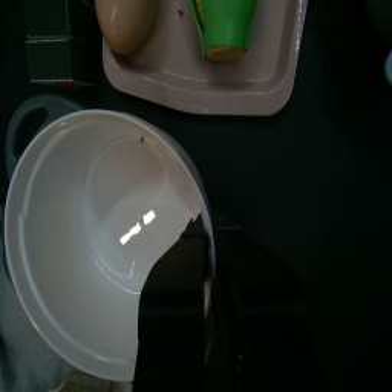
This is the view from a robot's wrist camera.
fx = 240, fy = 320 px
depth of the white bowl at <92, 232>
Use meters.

0.169 meters

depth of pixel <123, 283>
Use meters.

0.172 meters

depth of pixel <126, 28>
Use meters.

0.167 meters

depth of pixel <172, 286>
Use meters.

0.077 meters

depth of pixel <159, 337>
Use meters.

0.071 meters

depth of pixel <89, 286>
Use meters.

0.166 meters

